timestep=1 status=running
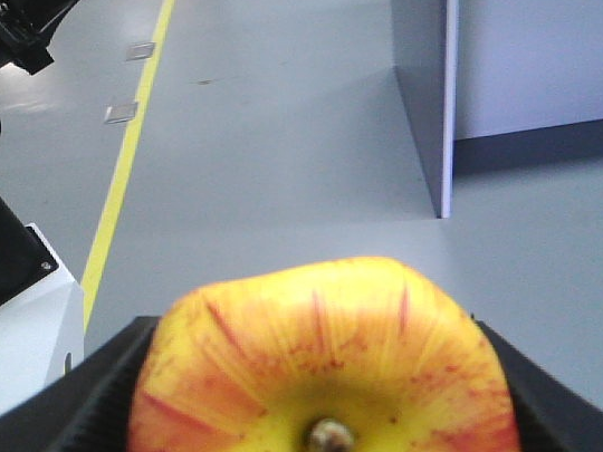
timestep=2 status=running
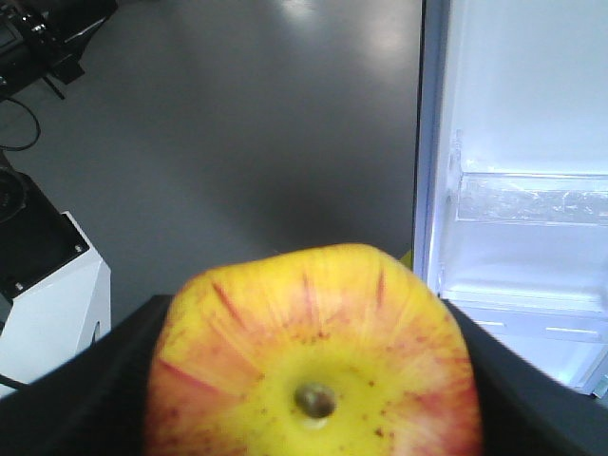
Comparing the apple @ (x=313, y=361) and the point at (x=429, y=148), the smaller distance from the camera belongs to the apple @ (x=313, y=361).
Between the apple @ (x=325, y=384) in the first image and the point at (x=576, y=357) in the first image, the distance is 129 cm.
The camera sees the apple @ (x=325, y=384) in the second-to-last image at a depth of 9 cm.
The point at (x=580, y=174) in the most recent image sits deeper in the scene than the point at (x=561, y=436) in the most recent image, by 46 cm.
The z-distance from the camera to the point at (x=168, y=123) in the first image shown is 206 cm.
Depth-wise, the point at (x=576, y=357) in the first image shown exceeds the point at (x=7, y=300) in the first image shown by 66 cm.
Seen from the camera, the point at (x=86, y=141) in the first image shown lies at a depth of 207 cm.
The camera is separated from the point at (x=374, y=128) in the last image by 185 cm.
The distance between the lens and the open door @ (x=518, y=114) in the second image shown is 54 cm.
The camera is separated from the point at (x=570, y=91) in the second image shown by 51 cm.
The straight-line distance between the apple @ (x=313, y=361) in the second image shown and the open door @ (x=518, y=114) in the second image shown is 54 cm.
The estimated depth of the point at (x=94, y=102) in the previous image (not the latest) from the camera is 225 cm.
